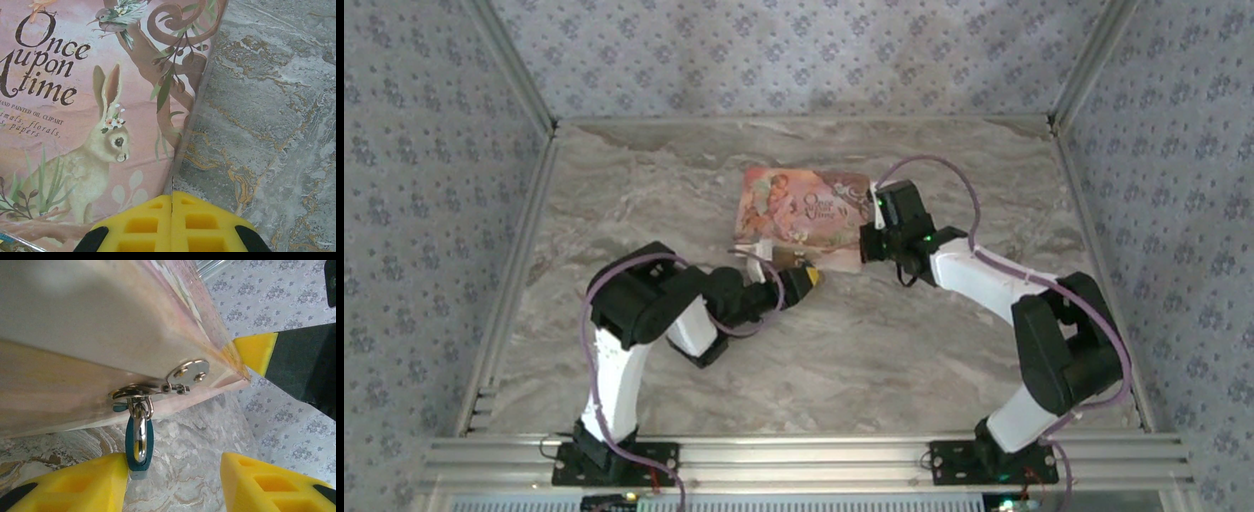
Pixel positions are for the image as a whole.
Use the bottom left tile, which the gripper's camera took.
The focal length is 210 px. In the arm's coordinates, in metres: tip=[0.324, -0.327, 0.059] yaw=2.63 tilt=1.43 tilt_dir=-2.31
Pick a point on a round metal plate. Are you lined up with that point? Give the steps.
Round metal plate: at (190, 369)
Spot straight below the gripper: (145, 473)
Error right in the picture: about -0.032 m (as if seen from straight overhead; perspective puts the point's pixel right of the landing spot)
Error up in the picture: about 0.013 m
Picture right, in the arm's axes = (cos(yaw), sin(yaw)) = (cos(2.63), sin(2.63)) = (-0.872, 0.490)
Picture up, in the arm's axes = (-sin(yaw), cos(yaw)) = (-0.490, -0.872)
Move = error right * picture right + error up * picture up = -0.032 * (-0.872, 0.490) + 0.013 * (-0.490, -0.872) = (0.022, -0.027) m
Target = tip + move = (0.324, -0.327) + (0.022, -0.027) = (0.346, -0.354) m
Length of the move = sqrt(0.022^2 + (-0.027)^2) = 0.035 m
Lined up (within 0.02 m)? 0.035 >= 0.02, so no
